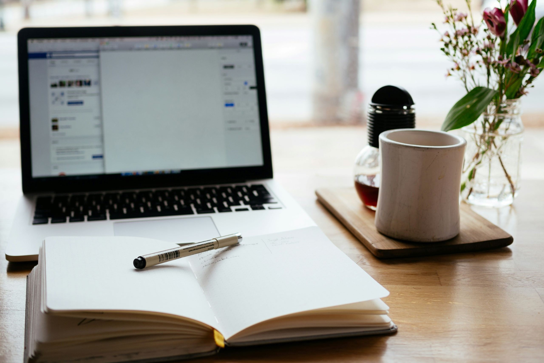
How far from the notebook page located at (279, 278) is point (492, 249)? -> Roughly 26.1 centimeters in a straight line.
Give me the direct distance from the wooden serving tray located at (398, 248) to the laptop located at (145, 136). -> Roughly 35.5 centimeters.
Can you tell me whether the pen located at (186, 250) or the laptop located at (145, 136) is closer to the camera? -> Going with the pen.
